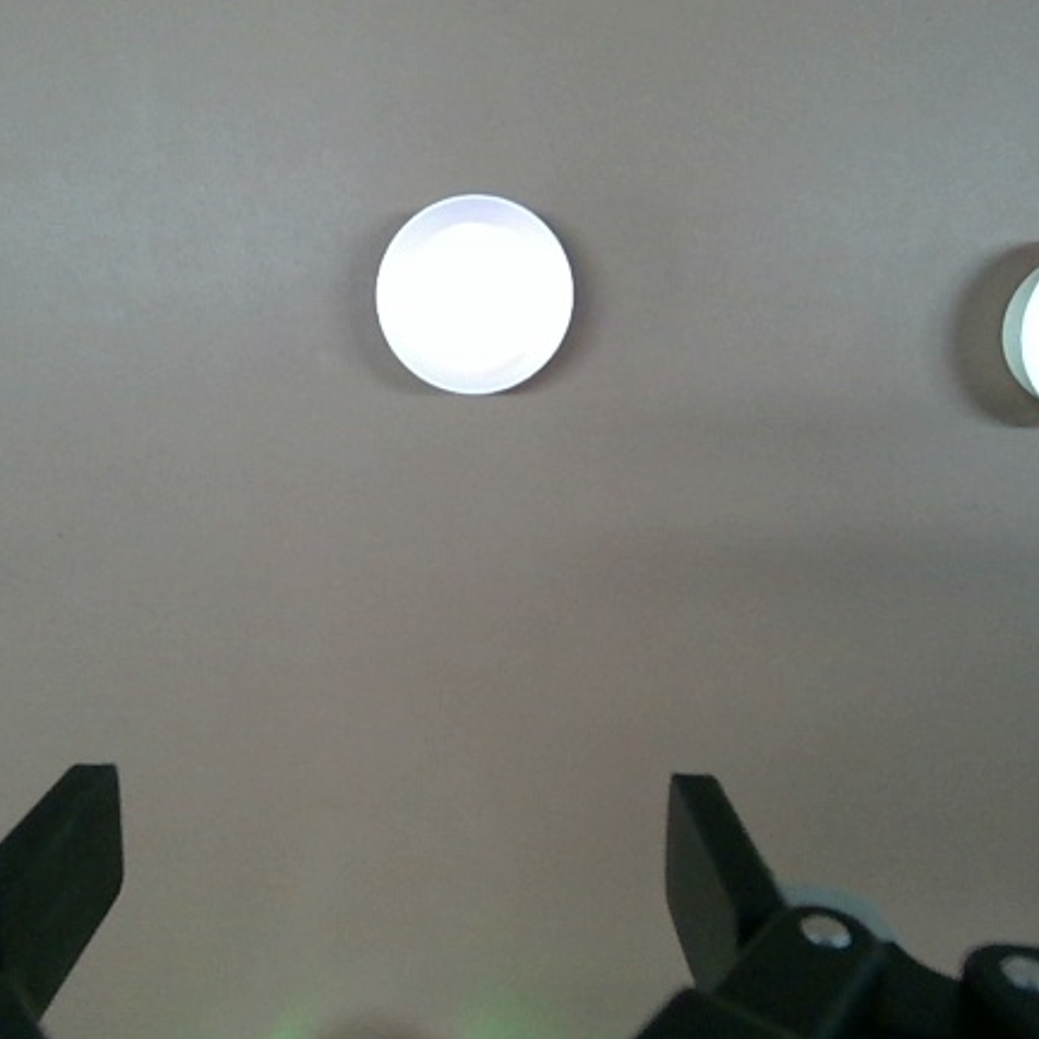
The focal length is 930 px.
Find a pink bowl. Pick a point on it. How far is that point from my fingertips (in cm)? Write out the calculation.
Where the fingertips would meet: pixel (395, 827), depth ≈ 16.4 cm
Pink bowl: pixel (476, 293), depth ≈ 59.7 cm
Forward = object depth − fingertip depth = 59.7 − 16.4 = 43.3 cm
Right of the fingertips ≈ 2.5 cm
Down from the fingertips ≈ -17.9 cm
Distance = √(forward² + right² + down²) = √(43.3² + 2.5² + (-17.9)²) = 46.9 cm
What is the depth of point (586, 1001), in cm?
68.7
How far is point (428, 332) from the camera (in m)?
0.597
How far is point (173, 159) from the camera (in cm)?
60.1
